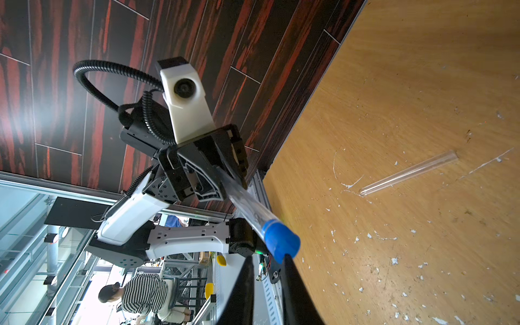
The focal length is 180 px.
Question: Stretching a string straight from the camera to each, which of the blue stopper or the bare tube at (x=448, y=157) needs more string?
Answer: The bare tube

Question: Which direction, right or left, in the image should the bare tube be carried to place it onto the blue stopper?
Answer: Left

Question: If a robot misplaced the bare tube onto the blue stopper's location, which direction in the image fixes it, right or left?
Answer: Right

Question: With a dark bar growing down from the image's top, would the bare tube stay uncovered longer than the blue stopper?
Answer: No

